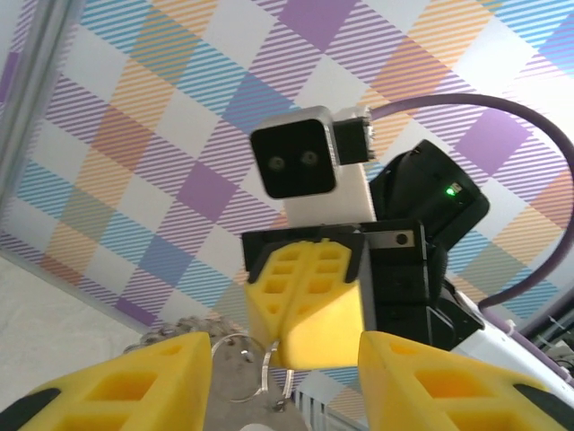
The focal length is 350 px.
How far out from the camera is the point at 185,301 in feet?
2.420

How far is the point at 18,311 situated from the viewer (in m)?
0.578

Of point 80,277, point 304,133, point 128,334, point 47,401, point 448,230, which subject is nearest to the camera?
point 47,401

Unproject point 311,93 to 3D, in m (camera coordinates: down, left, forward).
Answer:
(-0.200, -0.048, 0.572)

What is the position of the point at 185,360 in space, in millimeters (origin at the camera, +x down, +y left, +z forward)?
(30, 21, 74)

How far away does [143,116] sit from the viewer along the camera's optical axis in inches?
23.83

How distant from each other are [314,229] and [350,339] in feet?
0.238

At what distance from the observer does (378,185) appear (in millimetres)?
265

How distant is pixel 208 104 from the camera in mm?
591

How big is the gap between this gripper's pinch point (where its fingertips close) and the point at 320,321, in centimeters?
3.5

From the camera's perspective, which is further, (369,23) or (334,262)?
(369,23)

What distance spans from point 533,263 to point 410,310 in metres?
0.620

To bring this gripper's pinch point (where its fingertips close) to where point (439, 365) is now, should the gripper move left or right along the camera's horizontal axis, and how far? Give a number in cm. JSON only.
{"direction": "right", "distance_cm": 3.2}

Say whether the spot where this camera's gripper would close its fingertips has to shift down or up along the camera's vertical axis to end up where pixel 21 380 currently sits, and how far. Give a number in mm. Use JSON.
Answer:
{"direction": "down", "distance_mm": 200}

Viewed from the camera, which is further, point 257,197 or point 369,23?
point 257,197

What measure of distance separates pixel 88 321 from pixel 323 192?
616 mm

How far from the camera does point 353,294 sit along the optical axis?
13.2 cm

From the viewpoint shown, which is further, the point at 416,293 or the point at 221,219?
the point at 221,219

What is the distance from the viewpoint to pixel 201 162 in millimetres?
628

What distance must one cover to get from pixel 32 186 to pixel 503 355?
78.2 cm

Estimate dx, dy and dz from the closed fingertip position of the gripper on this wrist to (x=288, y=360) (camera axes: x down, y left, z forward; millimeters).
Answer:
(14, -1, 28)

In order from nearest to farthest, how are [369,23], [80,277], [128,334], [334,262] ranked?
[334,262] < [369,23] < [128,334] < [80,277]

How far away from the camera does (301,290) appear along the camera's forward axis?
140mm

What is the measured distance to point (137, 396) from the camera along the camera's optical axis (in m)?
0.073

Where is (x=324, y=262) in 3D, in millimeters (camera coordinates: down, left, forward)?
(20, -19, 155)

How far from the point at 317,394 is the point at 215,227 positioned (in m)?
0.456

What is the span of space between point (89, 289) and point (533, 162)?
0.882m
